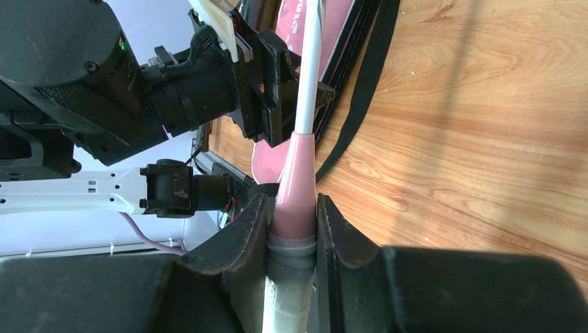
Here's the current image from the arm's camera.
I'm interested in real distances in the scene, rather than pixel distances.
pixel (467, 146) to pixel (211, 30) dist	19 cm
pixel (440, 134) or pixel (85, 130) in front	Pixel (85, 130)
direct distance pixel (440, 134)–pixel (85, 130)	23 cm
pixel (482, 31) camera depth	19 cm
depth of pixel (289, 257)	11 cm
